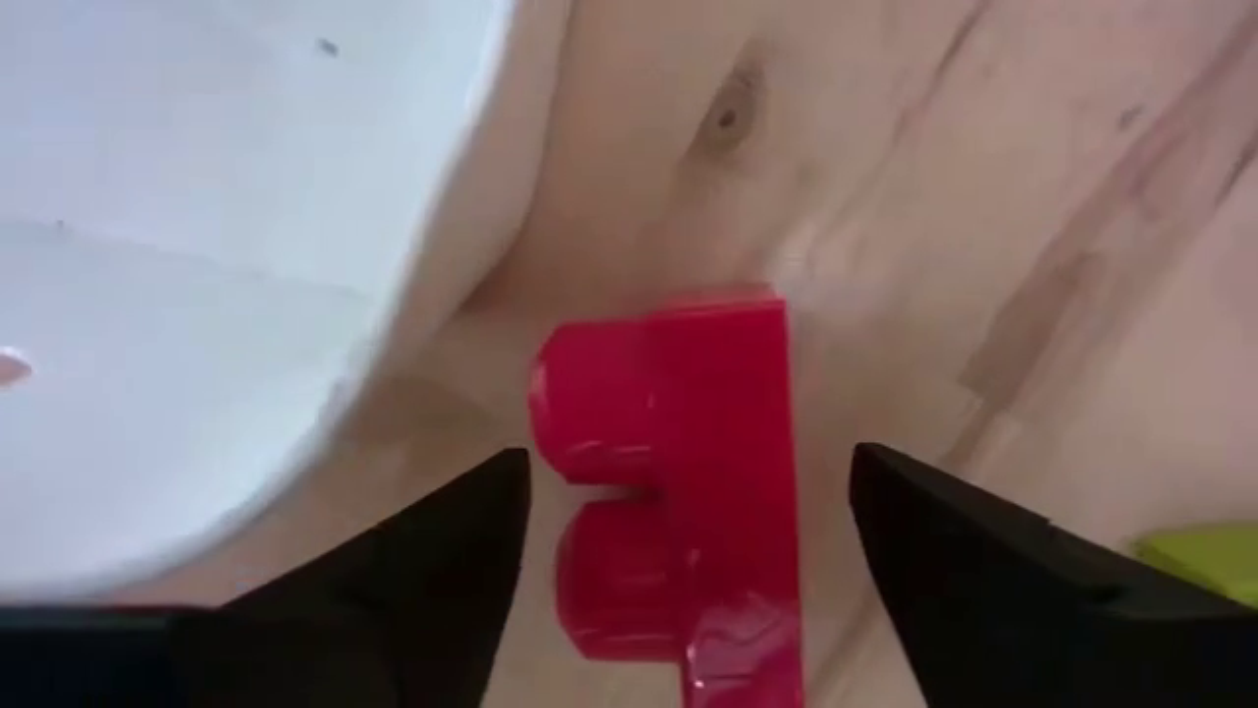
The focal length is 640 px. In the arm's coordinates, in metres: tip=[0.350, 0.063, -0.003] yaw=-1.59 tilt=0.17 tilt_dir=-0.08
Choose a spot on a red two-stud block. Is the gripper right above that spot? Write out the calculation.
Red two-stud block: pixel (661, 386)
Going straight down, the gripper lands at: (693, 472)
Error right in the picture ≈ -0.006 m
Error up in the picture ≈ 0.019 m
Picture right, in the arm's axes = (cos(yaw), sin(yaw)) = (cos(-1.59), sin(-1.59)) = (-0.019, -1.000)
Picture up, in the arm's axes = (-sin(yaw), cos(yaw)) = (1.000, -0.019)
Move = error right · picture right + error up · picture up = -0.006 · (-0.019, -1.000) + 0.019 · (1.000, -0.019) = (0.019, 0.006) m
New position = tip + move = (0.350, 0.063) + (0.019, 0.006) = (0.369, 0.069) m
Length of the move = √(0.019² + 0.006²) = 0.01992 m
Lined up (within 0.02 m)? 0.01992 < 0.02, so yes
